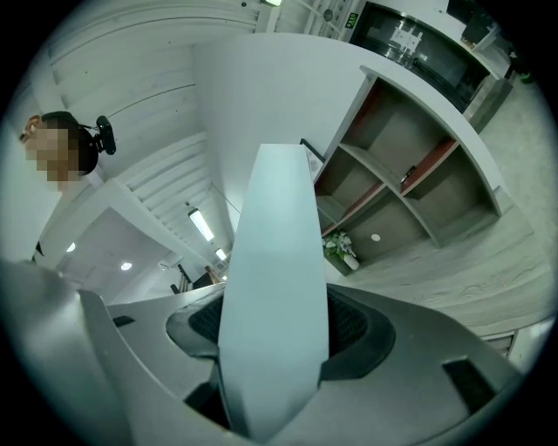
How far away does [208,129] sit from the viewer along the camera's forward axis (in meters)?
1.192

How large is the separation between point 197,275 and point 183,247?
371.8cm

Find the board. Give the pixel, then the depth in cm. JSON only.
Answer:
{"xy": [279, 261], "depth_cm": 9.1}

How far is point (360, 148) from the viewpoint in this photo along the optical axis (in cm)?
43.1

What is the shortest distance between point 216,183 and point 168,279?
424.4 cm

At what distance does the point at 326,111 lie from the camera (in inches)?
17.93

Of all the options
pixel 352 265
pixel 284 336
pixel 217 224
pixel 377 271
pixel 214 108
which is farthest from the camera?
pixel 217 224

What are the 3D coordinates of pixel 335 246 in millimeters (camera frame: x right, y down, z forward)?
(337, 159, 742)

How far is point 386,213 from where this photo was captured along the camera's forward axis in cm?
52.9

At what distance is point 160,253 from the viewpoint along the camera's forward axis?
385.9cm

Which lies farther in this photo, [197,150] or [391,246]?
[197,150]

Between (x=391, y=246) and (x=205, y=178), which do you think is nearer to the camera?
(x=391, y=246)

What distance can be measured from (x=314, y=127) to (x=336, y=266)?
0.858 metres

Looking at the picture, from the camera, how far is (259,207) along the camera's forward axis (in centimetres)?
10.8

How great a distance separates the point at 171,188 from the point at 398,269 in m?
2.505

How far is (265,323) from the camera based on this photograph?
0.069 m

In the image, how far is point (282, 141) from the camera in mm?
718

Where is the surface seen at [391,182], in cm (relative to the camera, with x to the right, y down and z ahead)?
(38.7, -12.8, 36.4)
